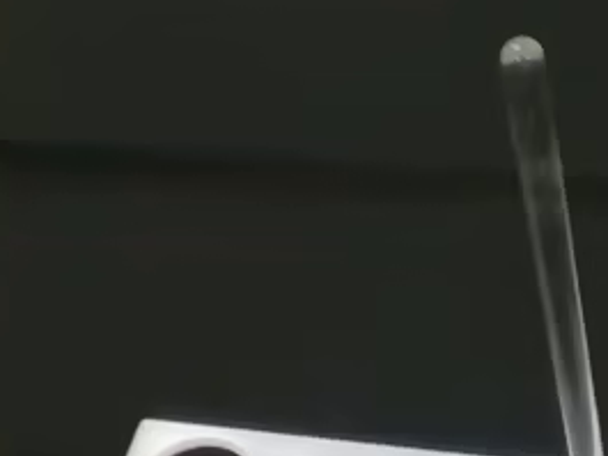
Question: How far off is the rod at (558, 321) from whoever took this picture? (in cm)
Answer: 28.8 centimetres

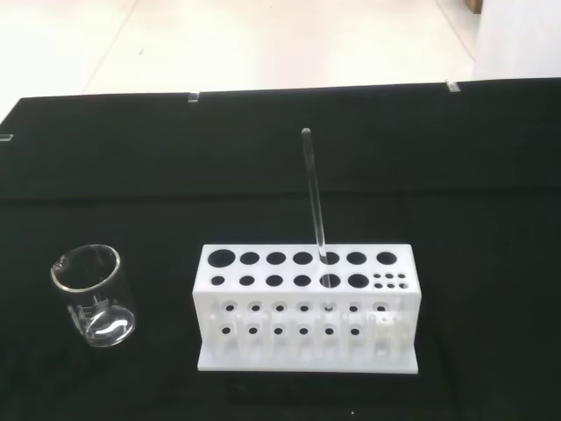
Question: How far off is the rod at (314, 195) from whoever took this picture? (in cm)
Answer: 51.0 centimetres

